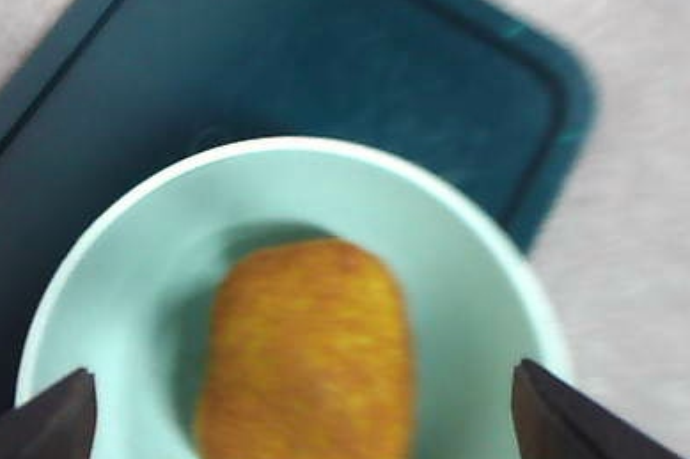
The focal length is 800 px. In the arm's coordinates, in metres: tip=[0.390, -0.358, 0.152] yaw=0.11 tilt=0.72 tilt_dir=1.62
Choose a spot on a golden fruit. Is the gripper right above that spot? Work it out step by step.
Golden fruit: at (305, 380)
Spot straight below the gripper: (298, 425)
Offset right in the picture: about 0.002 m
Offset up in the picture: about 0.010 m
Picture right, in the arm's axes = (cos(yaw), sin(yaw)) = (cos(0.11), sin(0.11)) = (0.994, 0.110)
Picture up, in the arm's axes = (-sin(yaw), cos(yaw)) = (-0.110, 0.994)
Move = offset right * picture right + offset up * picture up = 0.002 * (0.994, 0.110) + 0.010 * (-0.110, 0.994) = (0.001, 0.010) m
Goal = tip + move = (0.390, -0.358) + (0.001, 0.010) = (0.391, -0.348) m
Length of the move = sqrt(0.001^2 + 0.010^2) = 0.010 m
Lined up (within 0.02 m)? 0.010 < 0.02, so yes
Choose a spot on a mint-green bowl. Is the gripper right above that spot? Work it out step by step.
Mint-green bowl: at (110, 353)
Spot straight below the gripper: (298, 425)
Offset right in the picture: about -0.048 m
Offset up in the picture: about 0.020 m
Picture right, in the arm's axes = (cos(yaw), sin(yaw)) = (cos(0.11), sin(0.11)) = (0.994, 0.110)
Picture up, in the arm's axes = (-sin(yaw), cos(yaw)) = (-0.110, 0.994)
Move = offset right * picture right + offset up * picture up = -0.048 * (0.994, 0.110) + 0.020 * (-0.110, 0.994) = (-0.050, 0.015) m
Goal = tip + move = (0.390, -0.358) + (-0.050, 0.015) = (0.340, -0.343) m
Length of the move = sqrt((-0.050)^2 + 0.015^2) = 0.052 m
Lined up (within 0.02 m)? 0.052 >= 0.02, so no
